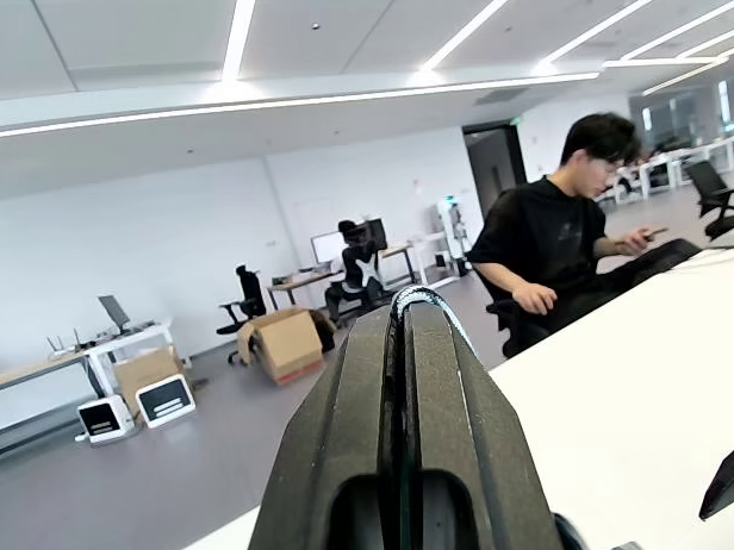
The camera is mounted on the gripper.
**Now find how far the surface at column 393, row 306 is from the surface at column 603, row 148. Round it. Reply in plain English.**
The 3D distance between the surface at column 603, row 148 and the surface at column 393, row 306 comes to 138 cm.

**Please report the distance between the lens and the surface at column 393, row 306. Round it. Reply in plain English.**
Looking through the camera, the surface at column 393, row 306 is about 9 cm away.

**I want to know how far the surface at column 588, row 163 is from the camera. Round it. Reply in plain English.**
Relative to the camera, the surface at column 588, row 163 sits at a depth of 120 cm.

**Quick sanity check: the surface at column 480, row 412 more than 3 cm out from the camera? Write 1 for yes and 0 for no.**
1

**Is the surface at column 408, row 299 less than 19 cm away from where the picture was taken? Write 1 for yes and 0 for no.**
1

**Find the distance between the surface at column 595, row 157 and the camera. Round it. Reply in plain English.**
From the viewpoint of this photo, the surface at column 595, row 157 is 118 cm away.

